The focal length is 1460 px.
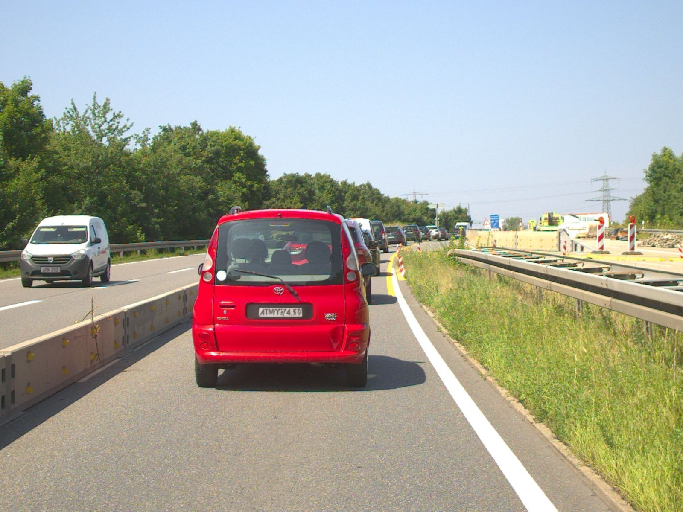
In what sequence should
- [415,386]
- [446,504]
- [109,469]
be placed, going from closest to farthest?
[446,504] → [109,469] → [415,386]

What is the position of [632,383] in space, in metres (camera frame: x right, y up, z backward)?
(2.22, -0.96, -11.17)

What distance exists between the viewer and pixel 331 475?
29.5 ft

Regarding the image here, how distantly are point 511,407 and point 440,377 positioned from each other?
250 centimetres

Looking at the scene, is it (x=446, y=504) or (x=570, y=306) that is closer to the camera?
(x=446, y=504)

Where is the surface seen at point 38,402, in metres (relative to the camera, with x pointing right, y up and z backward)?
(-2.45, -1.18, -11.80)

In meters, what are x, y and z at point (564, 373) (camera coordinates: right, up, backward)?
(1.90, -1.00, -12.51)

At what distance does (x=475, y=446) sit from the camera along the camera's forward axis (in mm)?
10138

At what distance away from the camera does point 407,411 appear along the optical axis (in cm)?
1196

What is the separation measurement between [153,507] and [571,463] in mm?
2876

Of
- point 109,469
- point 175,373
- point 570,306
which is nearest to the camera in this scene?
point 109,469

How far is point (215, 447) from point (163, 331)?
935 centimetres

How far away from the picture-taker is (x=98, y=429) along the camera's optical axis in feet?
35.5

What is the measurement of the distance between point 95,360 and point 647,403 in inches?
236

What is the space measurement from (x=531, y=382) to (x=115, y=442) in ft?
12.8

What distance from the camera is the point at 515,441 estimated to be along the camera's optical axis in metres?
10.4

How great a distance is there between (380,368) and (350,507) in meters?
7.70

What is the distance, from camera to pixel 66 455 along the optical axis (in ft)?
31.5

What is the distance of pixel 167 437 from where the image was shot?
408 inches

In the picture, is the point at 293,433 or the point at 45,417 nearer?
the point at 293,433

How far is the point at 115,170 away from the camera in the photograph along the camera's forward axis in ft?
239

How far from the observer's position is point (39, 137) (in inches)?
2564

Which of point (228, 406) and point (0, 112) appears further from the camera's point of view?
point (0, 112)
